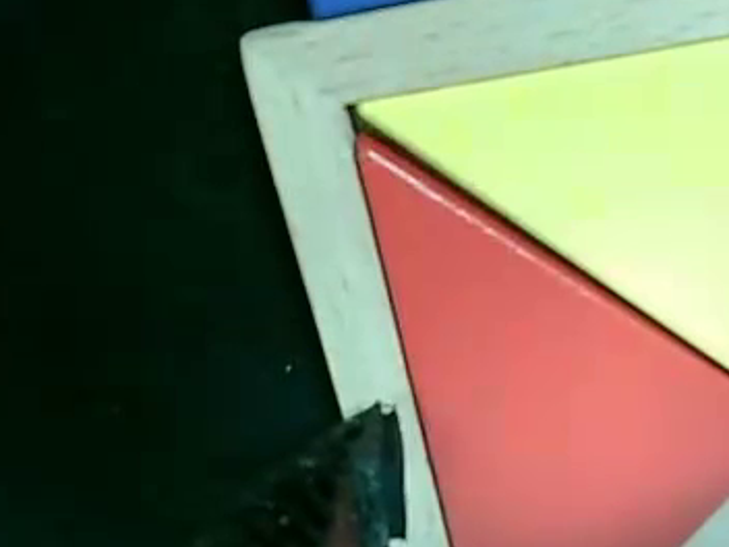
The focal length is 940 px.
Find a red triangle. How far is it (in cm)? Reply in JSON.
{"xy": [589, 442], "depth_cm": 13.0}
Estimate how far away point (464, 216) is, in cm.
11.6
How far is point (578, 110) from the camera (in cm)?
11.3
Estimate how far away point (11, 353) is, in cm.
12.9
